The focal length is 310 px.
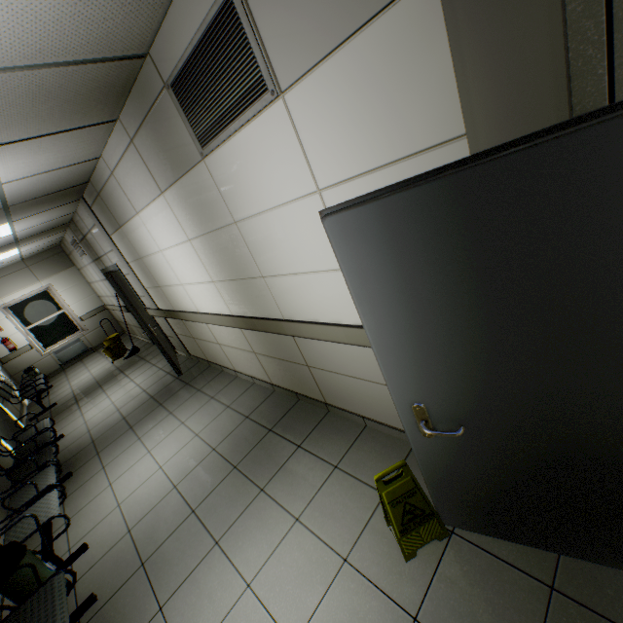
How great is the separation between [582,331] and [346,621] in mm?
1976

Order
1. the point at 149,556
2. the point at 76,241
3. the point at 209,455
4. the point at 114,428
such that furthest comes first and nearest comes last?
the point at 76,241
the point at 114,428
the point at 209,455
the point at 149,556

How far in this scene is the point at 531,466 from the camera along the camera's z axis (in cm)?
140

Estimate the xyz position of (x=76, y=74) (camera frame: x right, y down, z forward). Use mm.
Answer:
(-1458, -1470, 1932)

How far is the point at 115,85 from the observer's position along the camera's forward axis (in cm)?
225

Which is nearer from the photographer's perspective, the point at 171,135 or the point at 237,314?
the point at 171,135

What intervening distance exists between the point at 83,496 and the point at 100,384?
158 inches

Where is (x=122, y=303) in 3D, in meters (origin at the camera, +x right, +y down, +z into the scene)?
(-4.90, -0.21, 8.06)

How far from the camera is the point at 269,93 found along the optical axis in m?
1.63

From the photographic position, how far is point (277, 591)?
2.04 metres

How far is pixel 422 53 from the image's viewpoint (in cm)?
112

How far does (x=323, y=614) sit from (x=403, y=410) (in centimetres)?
137

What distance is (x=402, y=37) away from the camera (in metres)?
1.13

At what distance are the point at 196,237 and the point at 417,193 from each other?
264cm

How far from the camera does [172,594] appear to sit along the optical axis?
229cm

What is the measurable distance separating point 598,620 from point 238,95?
3158 mm

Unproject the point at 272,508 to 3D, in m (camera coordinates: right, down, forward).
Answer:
(-0.33, 1.63, 2.58)

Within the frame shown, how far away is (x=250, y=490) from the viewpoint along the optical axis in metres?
2.83

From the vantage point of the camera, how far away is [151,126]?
2.55 m

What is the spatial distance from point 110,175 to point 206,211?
195cm

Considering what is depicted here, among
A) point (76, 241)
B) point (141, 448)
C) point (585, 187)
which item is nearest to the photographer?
point (585, 187)

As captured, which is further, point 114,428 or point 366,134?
point 114,428

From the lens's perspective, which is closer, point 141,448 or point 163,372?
point 141,448
